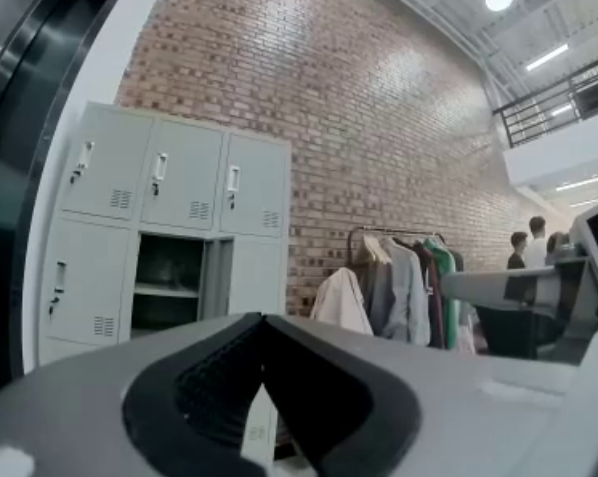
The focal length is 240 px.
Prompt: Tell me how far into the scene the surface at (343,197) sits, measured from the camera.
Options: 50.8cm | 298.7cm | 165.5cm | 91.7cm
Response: 165.5cm

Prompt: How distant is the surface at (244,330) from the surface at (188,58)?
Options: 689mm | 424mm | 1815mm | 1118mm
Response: 1815mm

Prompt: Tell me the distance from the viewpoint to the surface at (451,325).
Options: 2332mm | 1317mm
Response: 1317mm

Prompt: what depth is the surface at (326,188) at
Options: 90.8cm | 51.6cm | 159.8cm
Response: 159.8cm

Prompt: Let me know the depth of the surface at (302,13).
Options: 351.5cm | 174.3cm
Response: 174.3cm

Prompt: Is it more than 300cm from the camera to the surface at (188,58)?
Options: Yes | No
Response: No

